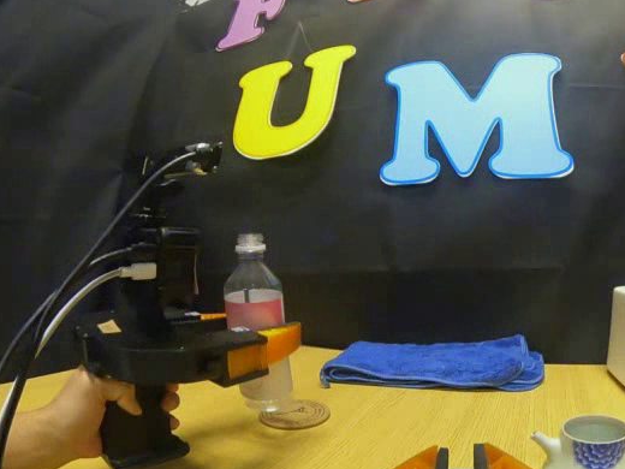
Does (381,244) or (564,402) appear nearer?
(564,402)

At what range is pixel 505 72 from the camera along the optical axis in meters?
0.621

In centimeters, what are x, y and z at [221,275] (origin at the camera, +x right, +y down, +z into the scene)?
(-21.7, 10.1, 88.3)

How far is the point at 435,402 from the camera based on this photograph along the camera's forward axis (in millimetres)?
450

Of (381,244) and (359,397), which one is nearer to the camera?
(359,397)

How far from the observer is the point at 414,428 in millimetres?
375

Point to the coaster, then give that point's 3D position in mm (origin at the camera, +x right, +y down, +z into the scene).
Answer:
(295, 415), at (-37, 247, 430)

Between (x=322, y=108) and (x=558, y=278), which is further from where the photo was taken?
(x=322, y=108)

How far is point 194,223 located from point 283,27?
2.007ft

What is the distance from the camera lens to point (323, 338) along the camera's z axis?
0.774m

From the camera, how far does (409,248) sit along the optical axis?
2.240ft

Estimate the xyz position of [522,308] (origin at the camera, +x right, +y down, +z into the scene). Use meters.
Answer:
(0.360, 0.144, 0.579)

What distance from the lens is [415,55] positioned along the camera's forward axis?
2.351 feet

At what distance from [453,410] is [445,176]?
0.453 m

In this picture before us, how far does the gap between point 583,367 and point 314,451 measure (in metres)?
0.498

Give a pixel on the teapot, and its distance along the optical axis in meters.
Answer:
(594, 455), 0.173 meters

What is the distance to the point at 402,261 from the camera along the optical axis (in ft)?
2.262

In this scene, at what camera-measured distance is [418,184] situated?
0.678 metres

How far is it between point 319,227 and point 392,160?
20.7cm
